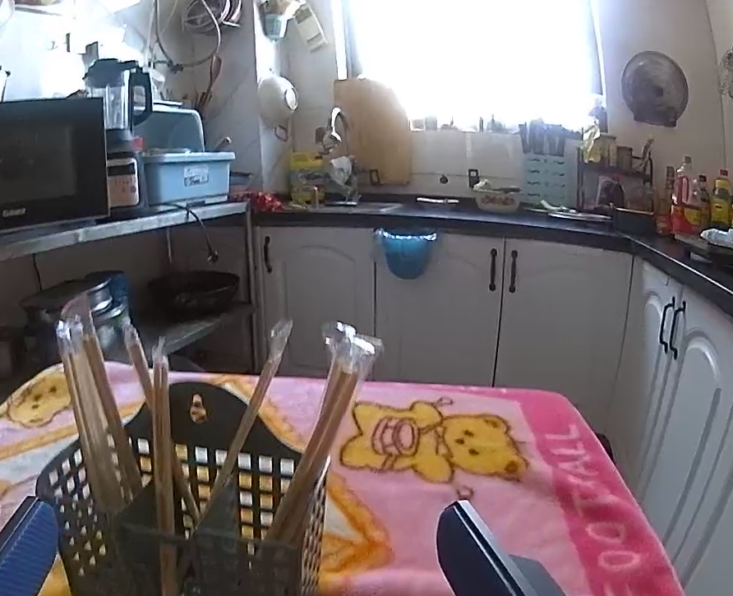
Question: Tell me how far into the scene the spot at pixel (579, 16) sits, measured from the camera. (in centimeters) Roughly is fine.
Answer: Estimated at 181 cm.

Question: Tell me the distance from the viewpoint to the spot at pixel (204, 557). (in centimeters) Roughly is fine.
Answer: The spot at pixel (204, 557) sits about 24 cm away.

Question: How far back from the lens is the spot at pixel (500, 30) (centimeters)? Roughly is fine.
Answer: It's roughly 192 cm from the lens.

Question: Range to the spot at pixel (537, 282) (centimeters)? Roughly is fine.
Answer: Looks like 148 cm.

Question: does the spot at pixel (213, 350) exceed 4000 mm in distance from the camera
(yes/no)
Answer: no

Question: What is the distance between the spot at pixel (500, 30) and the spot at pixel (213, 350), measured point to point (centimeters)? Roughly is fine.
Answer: Just about 180 cm.

